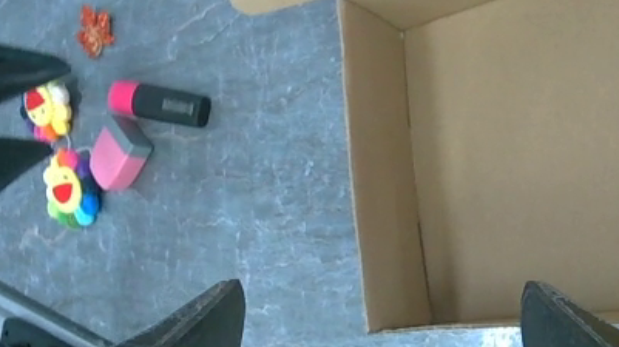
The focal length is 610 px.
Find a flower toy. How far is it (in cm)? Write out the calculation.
Pixel: (71, 187)
Edges: (66, 148), (77, 226)
Size in pixels = √((77 - 66)² + (226 - 148)²) = 79 px
Real size ≈ 6.8 cm
Depth = focal length × real size / size in pixels = 610 × 6.8 / 79 = 52.5 cm
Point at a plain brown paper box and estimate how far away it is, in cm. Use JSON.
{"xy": [616, 40], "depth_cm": 30.5}
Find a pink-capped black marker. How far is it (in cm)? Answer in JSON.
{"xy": [142, 101], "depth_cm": 47.3}
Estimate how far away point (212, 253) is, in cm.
44.6
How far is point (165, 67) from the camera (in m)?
0.486
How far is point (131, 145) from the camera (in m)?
0.470
